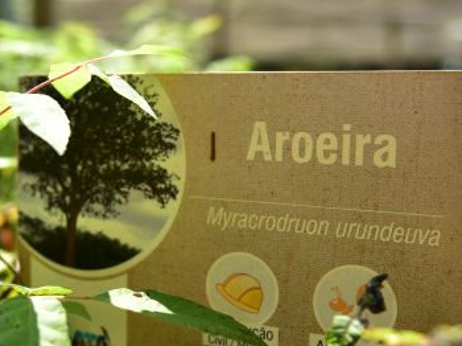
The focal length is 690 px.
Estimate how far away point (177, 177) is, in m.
0.45
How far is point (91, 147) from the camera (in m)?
0.47
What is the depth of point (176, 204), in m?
0.45
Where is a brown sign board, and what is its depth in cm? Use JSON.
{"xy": [256, 226], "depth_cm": 43.4}
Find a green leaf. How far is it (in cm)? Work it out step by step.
Position in the image: (181, 313)
Opposite edges: (98, 295), (267, 344)
Size in pixels = √((267 − 98)² + (344 − 295)²) = 176 px
True size ≈ 9.7 cm
Distance = focal length × true size ÷ size in pixels = 690 × 9.7 ÷ 176 = 38.0 cm
